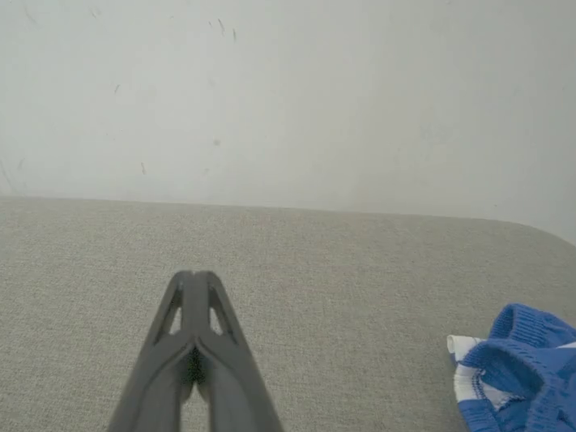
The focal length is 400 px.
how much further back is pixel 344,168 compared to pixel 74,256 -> Pixel 344,168 is 30.3 centimetres farther back.
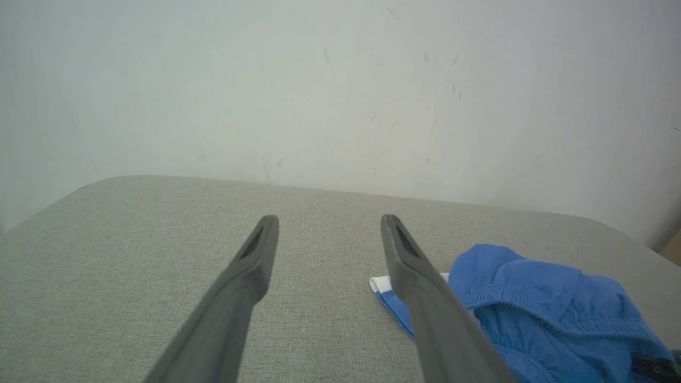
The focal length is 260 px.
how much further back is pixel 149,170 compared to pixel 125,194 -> Pixel 149,170 is 21.4 centimetres farther back.
